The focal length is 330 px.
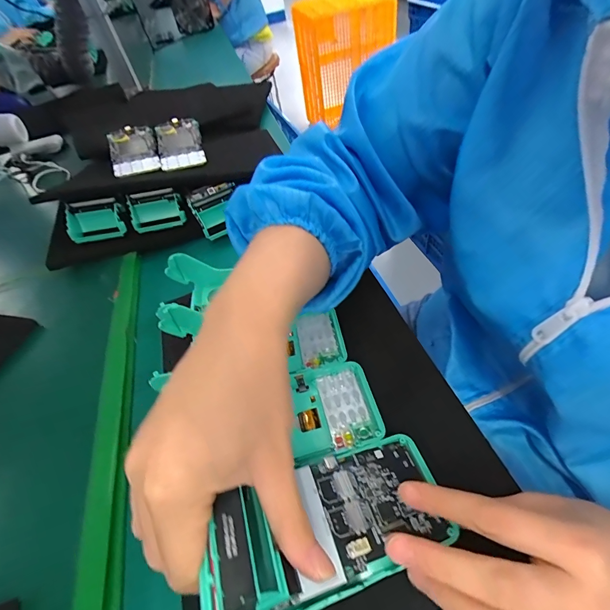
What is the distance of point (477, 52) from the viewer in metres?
0.217

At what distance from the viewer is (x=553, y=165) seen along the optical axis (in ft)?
0.654

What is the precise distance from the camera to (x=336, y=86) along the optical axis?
74.17 inches

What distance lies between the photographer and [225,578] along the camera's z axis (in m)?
0.143

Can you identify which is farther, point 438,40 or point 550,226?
point 438,40

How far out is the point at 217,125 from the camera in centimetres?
68.2

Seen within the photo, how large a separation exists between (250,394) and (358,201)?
175 mm

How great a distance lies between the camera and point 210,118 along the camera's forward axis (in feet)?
2.260

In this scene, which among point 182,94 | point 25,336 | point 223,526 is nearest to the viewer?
point 223,526

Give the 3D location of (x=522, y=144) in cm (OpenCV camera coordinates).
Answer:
(13.6, -10.0, 20.8)

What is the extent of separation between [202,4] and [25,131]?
3.518 feet

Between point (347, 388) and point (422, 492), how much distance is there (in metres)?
0.106

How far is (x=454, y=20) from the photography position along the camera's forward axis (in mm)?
227

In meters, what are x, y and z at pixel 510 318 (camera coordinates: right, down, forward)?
(0.133, 0.008, 0.216)

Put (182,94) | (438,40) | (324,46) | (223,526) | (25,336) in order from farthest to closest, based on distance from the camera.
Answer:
(324,46), (182,94), (25,336), (438,40), (223,526)

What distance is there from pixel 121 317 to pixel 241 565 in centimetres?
32.0

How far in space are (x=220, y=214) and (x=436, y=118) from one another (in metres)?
0.326

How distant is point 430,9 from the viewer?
1018mm

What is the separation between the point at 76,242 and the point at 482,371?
0.514m

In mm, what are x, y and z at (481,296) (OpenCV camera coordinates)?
(126, -6, 238)

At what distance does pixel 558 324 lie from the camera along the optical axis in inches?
7.22

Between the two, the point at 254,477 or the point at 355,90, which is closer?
the point at 254,477

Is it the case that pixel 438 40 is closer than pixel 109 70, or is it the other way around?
pixel 438 40
